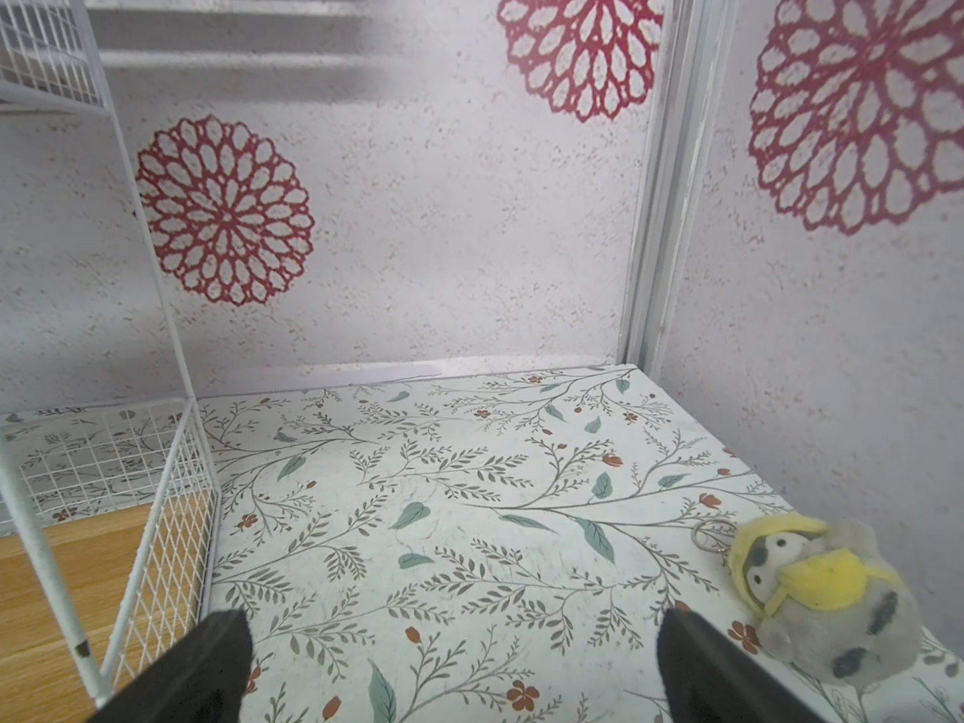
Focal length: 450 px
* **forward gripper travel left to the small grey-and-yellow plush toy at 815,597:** 8cm
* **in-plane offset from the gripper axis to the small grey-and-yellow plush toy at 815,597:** right by 17cm, then down by 9cm
